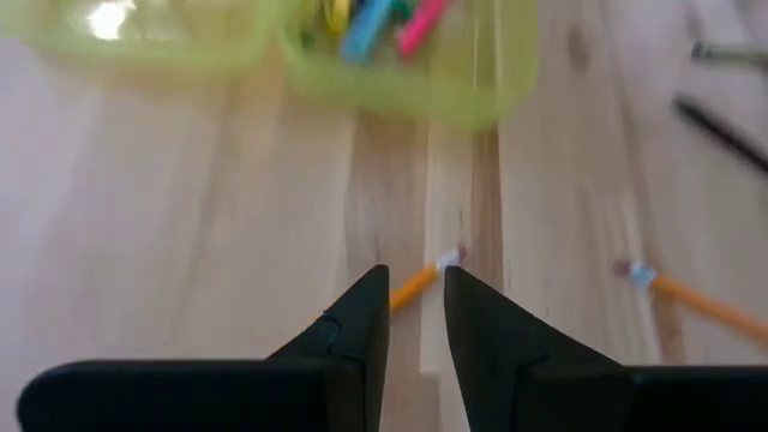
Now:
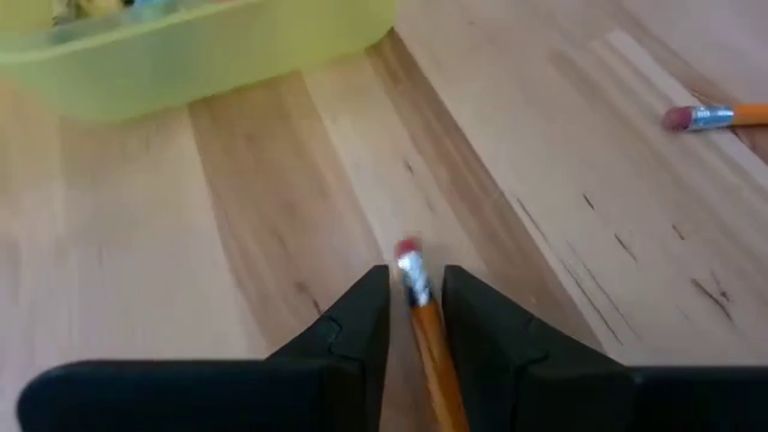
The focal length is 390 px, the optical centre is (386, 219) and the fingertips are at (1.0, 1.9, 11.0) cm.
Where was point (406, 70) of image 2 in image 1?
[490, 154]
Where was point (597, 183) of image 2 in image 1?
[556, 278]
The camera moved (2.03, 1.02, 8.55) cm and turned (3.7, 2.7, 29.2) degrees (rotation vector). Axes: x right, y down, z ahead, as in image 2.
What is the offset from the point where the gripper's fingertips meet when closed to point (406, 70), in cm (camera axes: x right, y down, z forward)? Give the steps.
In image 1: (490, 154)
Lens distortion: small
Without the rotation = (490, 154) rotated by (-3.7, -2.7, -29.2) degrees = (433, 142)
Parallax in y = 142 - 70 = 72 px
Pixels from centre = 142 - 219 = -77 px
Depth = (focal length * move down - pixels from centre * move ahead) / parallax = (390 * 1.02 - (-77) * 8.55) / 72 = (397.8 - (-658.35)) / 72 = 1056.15 / 72 = 14.7 cm
Right of the camera = (x - centre x) * depth / focal length = (406 - 386) * 14.7 / 390 = 0.8 cm
Down from the camera = (y - centre y) * depth / focal length = (70 - 219) * 14.7 / 390 = -5.6 cm
Offset = (right, down, depth) - fingertips = (0.8, -5.6, 14.7) - (1.0, 1.9, 11.0) = (-0.2, -7.5, 3.7) cm
Between the fingers? no
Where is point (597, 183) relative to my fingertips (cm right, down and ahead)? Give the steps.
In image 1: (556, 278)
Lens distortion: small
Without the rotation = (556, 278) rotated by (-3.7, -2.7, -29.2) degrees = (549, 216)
Parallax in x = 549 - 597 = -48 px
Pixels from centre = 549 - 386 = 163 px
Depth = (focal length * move right - pixels from centre * move ahead) / parallax = (390 * 2.03 - 163 * 8.55) / (-48) = (791.7 - 1393.65) / (-48) = -601.95 / (-48) = 12.5 cm
Right of the camera = (x - centre x) * depth / focal length = (597 - 386) * 12.5 / 390 = 6.8 cm
Down from the camera = (y - centre y) * depth / focal length = (183 - 219) * 12.5 / 390 = -1.2 cm
Offset = (right, down, depth) - fingertips = (6.8, -1.2, 12.5) - (1.0, 1.9, 11.0) = (5.8, -3.1, 1.5) cm
Between the fingers? no
